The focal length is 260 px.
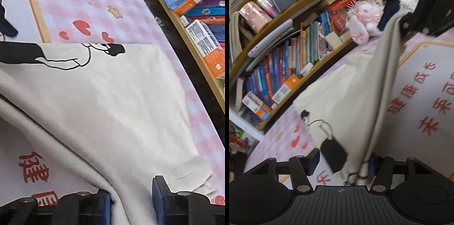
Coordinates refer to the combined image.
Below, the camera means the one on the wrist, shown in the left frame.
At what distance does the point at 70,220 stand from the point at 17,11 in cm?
30.8

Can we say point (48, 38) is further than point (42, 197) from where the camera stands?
Yes

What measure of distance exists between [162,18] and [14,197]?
641 mm

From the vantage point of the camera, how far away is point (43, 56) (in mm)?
264

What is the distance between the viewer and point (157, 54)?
402mm

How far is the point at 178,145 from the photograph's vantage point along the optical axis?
334 mm

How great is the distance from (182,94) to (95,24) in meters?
0.182

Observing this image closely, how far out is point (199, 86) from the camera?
1.915 feet

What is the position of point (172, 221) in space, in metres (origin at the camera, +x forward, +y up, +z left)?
(0.088, -0.040, -0.022)

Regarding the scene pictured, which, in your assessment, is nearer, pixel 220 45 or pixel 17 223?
pixel 17 223

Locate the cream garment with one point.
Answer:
[89, 97]

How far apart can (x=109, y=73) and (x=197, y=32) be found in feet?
1.094

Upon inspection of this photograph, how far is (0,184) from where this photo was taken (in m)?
0.191

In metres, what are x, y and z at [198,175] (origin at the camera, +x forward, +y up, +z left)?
(0.316, -0.083, -0.112)

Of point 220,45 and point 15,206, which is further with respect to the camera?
point 220,45

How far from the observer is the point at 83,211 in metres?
0.088

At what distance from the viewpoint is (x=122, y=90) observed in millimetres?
316

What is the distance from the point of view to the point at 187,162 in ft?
1.073
